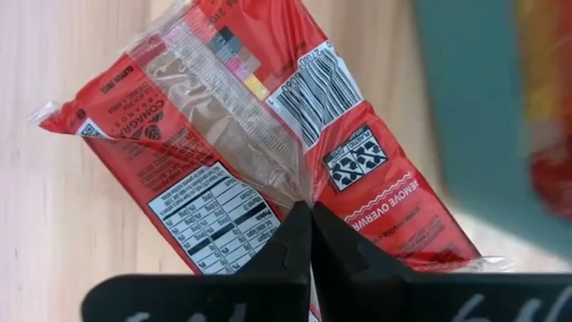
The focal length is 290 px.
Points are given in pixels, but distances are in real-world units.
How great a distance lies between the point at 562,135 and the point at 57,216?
0.27 metres

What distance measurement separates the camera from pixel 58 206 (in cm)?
17.0

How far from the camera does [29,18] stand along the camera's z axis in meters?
0.16

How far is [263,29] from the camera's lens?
11.0 centimetres

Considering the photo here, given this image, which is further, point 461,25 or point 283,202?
point 461,25

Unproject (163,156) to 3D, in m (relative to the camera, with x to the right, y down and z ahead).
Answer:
(-0.046, -0.002, 0.111)

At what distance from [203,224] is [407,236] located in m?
0.09

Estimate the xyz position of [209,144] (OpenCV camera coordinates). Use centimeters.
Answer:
(-2.9, -0.7, 11.2)

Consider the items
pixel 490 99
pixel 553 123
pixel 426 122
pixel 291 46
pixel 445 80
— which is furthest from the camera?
pixel 426 122

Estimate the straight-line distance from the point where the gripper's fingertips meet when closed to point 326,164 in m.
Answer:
0.02

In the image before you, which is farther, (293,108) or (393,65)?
(393,65)

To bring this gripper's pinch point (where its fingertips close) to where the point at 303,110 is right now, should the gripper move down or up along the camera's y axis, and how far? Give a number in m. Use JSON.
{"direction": "up", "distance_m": 0.039}

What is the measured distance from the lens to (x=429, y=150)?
22.5 centimetres

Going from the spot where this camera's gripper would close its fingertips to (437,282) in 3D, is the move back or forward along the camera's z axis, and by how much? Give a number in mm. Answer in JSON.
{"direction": "back", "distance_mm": 75}

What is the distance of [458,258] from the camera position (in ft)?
0.41

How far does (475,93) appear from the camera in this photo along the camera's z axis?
173 millimetres

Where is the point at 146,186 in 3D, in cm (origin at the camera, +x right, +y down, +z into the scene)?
(-5.3, 0.9, 11.2)

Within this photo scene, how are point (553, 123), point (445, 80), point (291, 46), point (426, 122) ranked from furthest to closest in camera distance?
point (426, 122)
point (445, 80)
point (553, 123)
point (291, 46)

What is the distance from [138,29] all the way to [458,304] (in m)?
0.20

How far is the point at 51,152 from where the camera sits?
0.17 metres

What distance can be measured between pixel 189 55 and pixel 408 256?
0.397ft

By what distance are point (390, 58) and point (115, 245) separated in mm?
225

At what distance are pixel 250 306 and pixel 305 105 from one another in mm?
88

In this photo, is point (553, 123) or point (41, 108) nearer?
point (553, 123)

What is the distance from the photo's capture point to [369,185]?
0.389 ft

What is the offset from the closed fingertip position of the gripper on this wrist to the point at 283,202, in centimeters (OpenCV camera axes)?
(-1.0, -0.3, 0.6)

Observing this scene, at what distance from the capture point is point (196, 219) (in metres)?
0.11
